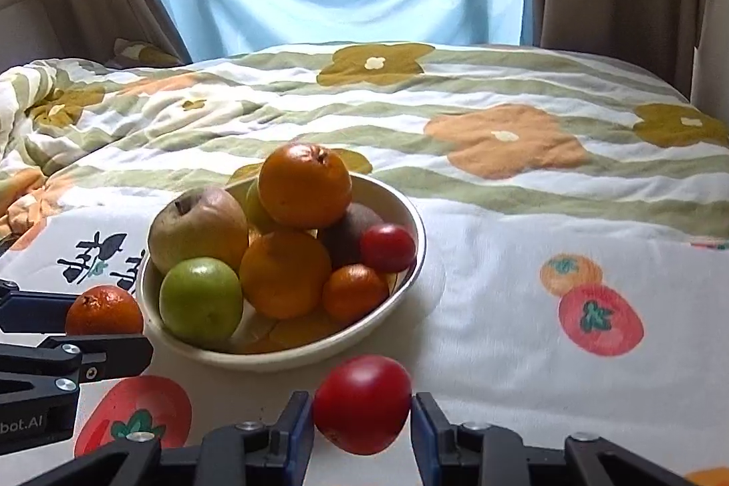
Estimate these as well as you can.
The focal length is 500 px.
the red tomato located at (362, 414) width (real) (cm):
2.8
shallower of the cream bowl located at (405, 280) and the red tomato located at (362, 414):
red tomato
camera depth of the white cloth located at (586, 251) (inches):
13.8
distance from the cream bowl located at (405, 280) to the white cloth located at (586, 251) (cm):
15.5
